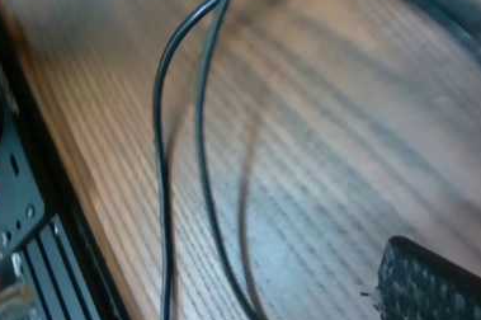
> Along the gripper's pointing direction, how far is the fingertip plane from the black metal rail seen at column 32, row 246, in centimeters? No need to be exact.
about 14 cm
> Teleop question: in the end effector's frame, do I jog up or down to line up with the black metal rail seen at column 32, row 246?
down
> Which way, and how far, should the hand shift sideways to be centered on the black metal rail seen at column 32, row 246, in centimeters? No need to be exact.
10 cm to the left
